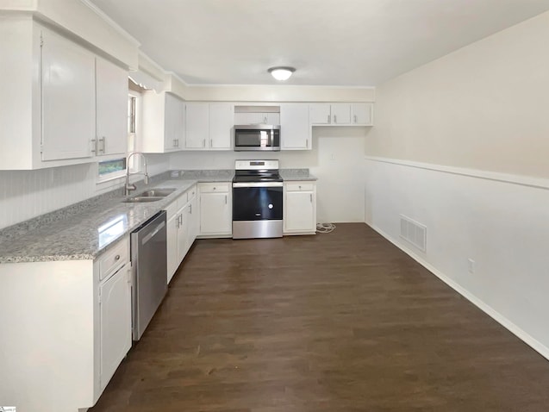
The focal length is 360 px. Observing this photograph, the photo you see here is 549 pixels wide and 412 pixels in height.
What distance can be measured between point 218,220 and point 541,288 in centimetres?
409

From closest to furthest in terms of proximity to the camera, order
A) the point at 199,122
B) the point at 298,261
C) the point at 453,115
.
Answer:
the point at 453,115
the point at 298,261
the point at 199,122

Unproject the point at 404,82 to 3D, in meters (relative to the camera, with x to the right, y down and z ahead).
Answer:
(1.74, -1.66, 4.87)

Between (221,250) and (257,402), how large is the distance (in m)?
3.11

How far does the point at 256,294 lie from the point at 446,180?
2.32m

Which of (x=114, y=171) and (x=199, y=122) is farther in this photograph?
(x=199, y=122)

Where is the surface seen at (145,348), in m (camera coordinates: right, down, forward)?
(-0.93, 1.02, 2.61)

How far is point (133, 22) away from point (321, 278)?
2999mm

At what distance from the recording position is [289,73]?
447 centimetres

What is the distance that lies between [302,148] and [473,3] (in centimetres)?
375

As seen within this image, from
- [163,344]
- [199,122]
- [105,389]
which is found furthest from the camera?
[199,122]

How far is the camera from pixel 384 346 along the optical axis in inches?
104

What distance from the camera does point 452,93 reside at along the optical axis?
3728 millimetres

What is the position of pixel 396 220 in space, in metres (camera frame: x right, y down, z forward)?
(1.76, 0.20, 5.26)

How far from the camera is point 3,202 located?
2.09 m

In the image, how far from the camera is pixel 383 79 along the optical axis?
5341 millimetres

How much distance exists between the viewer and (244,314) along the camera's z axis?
317 cm

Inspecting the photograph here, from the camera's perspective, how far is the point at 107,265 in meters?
2.06

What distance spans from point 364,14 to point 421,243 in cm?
282

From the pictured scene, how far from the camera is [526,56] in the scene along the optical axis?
2.76 meters

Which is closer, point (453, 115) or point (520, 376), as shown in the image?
point (520, 376)

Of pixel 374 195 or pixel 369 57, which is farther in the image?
pixel 374 195

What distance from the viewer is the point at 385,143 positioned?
5634 mm
